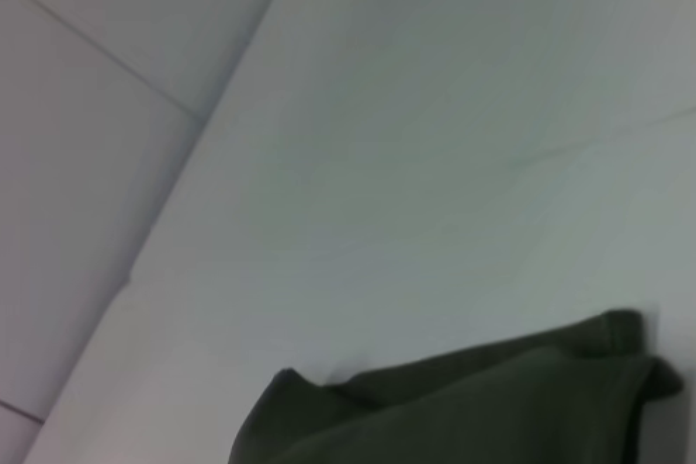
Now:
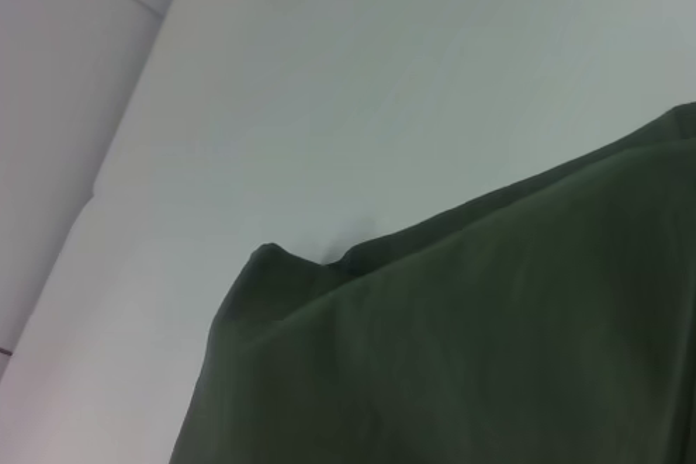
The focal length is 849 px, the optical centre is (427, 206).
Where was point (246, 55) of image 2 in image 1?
[277, 177]
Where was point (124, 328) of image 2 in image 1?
[151, 415]
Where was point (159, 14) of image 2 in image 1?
[200, 117]
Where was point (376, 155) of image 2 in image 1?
[379, 296]
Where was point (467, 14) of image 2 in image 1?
[463, 186]
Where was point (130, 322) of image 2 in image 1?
[156, 411]
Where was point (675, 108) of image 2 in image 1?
[606, 308]
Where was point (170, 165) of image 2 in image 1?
[202, 267]
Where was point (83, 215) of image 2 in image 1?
[118, 300]
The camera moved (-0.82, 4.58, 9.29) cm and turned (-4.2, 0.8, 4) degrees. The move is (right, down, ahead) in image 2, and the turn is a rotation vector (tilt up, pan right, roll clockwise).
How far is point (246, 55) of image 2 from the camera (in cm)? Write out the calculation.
Same point in image 1: (277, 177)
Lens distortion: small
Without the rotation = (277, 177) rotated by (4.2, -0.8, -4) degrees = (260, 125)
Parallax in y = 125 − 55 = 70 px
Pixels from centre = 125 − 206 = -81 px
Depth = (focal length × move down − pixels from centre × move ahead) ÷ parallax = (849 × 4.58 − (-81) × 9.29) ÷ 70 = (3888.42 − (-752.49)) ÷ 70 = 4640.91 ÷ 70 = 66.3 cm
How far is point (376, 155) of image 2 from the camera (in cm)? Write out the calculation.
Same point in image 1: (379, 296)
Lens distortion: small
Without the rotation = (379, 296) rotated by (4.2, -0.8, -4) degrees = (372, 237)
Parallax in y = 237 − 155 = 82 px
Pixels from centre = 237 − 206 = 31 px
Depth = (focal length × move down − pixels from centre × move ahead) ÷ parallax = (849 × 4.58 − 31 × 9.29) ÷ 82 = (3888.42 − 287.99) ÷ 82 = 3600.43 ÷ 82 = 43.9 cm
